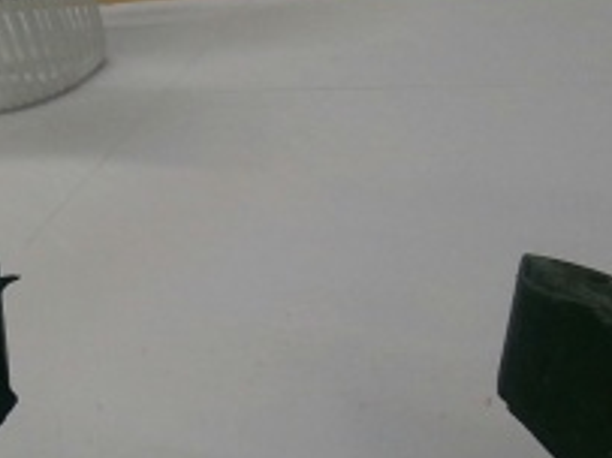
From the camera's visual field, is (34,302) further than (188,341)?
Yes

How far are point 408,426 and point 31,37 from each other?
284mm

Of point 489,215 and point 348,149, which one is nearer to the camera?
point 489,215

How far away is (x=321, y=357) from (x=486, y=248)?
0.07m

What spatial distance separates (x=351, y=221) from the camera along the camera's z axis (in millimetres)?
234

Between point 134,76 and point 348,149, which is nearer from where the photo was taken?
point 348,149

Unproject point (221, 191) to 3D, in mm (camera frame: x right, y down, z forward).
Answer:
(-34, -15, 260)

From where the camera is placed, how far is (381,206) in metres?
0.24

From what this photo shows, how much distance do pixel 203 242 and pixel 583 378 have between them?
0.16 meters

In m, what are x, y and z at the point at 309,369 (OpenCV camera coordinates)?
(0.000, 0.039, 0.182)

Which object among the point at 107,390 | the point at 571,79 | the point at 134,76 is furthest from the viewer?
the point at 134,76

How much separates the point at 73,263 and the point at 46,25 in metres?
0.17

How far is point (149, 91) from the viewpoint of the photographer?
34.9cm

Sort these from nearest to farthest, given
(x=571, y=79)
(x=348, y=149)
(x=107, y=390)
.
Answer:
(x=107, y=390), (x=348, y=149), (x=571, y=79)

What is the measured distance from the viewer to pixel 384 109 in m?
0.30

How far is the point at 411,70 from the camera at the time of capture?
0.33 m

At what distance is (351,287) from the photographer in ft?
0.68

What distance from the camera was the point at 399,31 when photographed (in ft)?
1.20

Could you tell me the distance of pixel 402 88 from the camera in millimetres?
311

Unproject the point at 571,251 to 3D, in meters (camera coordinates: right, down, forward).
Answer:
(0.078, 0.007, 0.211)

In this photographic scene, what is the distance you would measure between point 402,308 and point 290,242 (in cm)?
4.9

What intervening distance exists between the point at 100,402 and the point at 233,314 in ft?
0.16

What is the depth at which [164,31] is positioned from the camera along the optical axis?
422 millimetres
